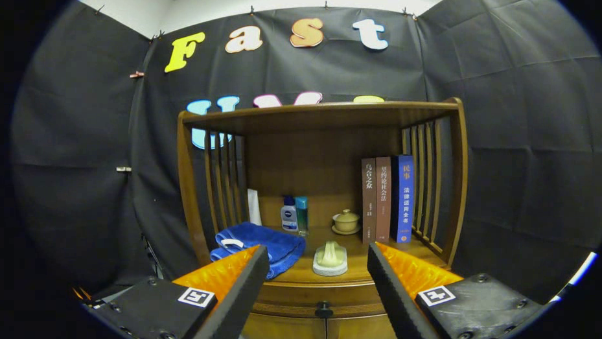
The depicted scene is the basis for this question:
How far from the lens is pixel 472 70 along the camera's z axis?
0.660 metres

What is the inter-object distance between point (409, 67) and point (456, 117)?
0.957 m

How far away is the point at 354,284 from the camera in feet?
1.137

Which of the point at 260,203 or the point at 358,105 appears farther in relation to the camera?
the point at 260,203

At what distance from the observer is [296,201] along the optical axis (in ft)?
2.010

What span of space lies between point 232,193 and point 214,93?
2.499 feet

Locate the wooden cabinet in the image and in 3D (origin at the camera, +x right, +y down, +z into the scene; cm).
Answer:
(321,188), at (6.7, 7.3, 68.9)

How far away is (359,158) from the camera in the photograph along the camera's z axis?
0.666 meters

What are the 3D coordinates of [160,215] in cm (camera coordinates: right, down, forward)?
(-90.1, 34.6, 110.8)

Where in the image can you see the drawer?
(315, 295)

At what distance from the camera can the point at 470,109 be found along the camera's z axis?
71.1 cm

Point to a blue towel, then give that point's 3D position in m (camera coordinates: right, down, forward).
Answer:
(251, 240), at (-0.119, 0.192, 0.469)

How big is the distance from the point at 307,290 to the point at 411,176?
1.258 feet

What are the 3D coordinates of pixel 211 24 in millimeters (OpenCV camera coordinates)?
(-680, -1163, 1065)

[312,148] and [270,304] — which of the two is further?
[312,148]

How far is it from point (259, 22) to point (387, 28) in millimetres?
850

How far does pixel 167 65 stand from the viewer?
1.053m

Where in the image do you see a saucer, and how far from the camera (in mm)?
[346, 231], 599 mm

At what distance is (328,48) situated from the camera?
101.9 cm

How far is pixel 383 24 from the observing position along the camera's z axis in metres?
1.016
